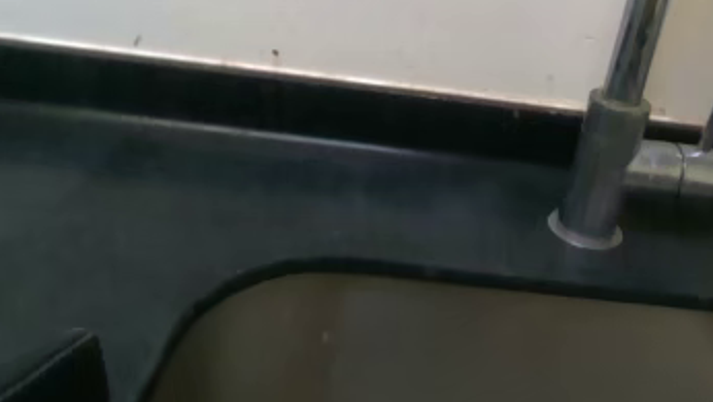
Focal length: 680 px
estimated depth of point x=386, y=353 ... 0.422 metres
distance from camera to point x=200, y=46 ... 0.496 metres
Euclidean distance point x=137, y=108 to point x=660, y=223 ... 0.386 metres
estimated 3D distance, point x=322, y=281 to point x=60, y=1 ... 0.283 metres
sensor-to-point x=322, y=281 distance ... 0.397 metres
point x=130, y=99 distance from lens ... 0.509 metres
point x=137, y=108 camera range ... 0.512 metres
